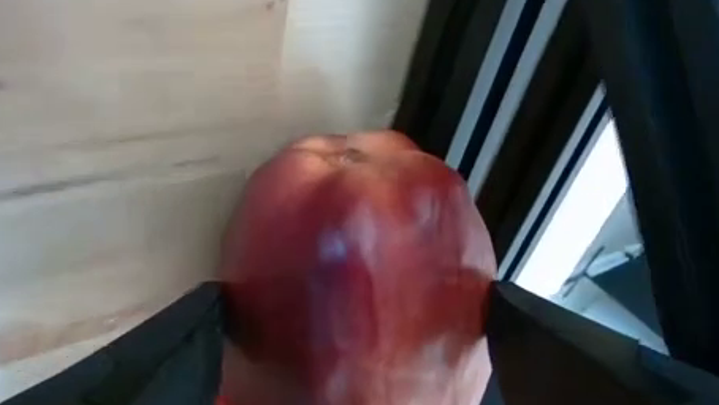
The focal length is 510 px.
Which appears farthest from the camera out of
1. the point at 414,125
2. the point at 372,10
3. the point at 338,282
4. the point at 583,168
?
the point at 583,168

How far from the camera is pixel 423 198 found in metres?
0.10

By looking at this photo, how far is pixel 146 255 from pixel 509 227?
118mm

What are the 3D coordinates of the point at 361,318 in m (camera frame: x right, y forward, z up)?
(0.000, 0.092, -0.021)

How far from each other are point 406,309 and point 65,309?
0.281 ft

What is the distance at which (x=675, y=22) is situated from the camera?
0.293ft

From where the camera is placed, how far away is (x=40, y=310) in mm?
118

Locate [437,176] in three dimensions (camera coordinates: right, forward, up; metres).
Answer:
(0.015, 0.104, 0.005)

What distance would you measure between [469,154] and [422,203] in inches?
1.95

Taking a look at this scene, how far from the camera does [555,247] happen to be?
0.25 metres

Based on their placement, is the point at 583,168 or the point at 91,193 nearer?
the point at 91,193

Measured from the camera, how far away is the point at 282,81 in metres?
0.12

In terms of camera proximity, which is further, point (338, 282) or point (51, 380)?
point (338, 282)

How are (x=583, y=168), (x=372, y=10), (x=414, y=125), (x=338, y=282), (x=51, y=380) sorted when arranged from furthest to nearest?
(x=583, y=168) → (x=414, y=125) → (x=372, y=10) → (x=338, y=282) → (x=51, y=380)

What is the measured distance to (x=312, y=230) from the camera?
9.2 cm

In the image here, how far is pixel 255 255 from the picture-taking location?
0.10 m

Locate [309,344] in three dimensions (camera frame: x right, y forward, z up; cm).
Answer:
(-0.9, 9.3, -2.6)

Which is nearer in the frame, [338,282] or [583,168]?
[338,282]

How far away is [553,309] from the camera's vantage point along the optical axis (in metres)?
0.09

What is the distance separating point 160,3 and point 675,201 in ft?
0.31

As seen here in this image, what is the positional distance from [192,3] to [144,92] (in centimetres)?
1.9

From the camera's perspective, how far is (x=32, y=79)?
0.283 ft

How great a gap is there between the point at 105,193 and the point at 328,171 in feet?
0.17
